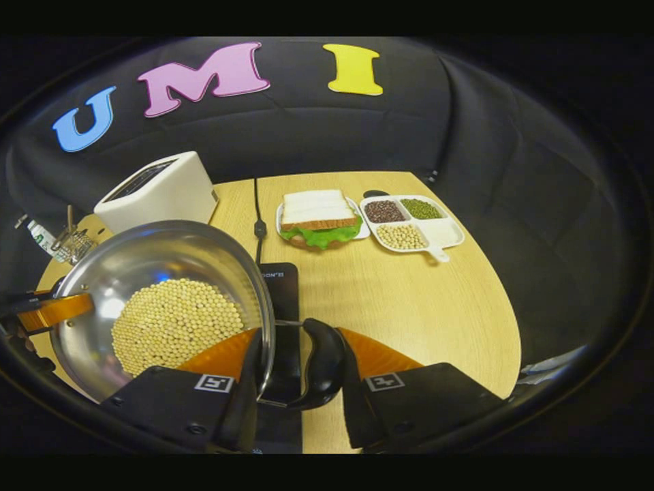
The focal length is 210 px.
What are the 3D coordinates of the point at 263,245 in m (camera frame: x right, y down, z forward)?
(-0.089, 0.000, 0.281)

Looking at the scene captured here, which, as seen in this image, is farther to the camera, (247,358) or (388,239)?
(388,239)

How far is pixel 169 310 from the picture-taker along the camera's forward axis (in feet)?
0.492

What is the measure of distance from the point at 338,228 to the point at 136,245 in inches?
10.19

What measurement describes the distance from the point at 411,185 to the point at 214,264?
1.516 ft

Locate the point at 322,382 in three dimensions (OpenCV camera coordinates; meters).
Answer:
(0.001, 0.080, 0.083)

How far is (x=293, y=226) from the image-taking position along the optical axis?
27.0cm

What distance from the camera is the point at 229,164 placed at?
0.502 meters

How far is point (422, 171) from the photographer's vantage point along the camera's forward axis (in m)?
0.612

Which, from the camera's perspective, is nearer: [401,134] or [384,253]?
[384,253]

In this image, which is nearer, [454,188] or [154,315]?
[154,315]

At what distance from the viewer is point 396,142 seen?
0.517 meters

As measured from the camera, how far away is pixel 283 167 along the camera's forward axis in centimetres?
54.6

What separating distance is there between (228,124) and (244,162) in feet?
0.494

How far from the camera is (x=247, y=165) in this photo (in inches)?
20.48

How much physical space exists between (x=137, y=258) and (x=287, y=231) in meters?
0.201

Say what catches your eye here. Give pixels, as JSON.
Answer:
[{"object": "flat black induction cooktop", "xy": [282, 294]}]

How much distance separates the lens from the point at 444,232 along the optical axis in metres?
0.315
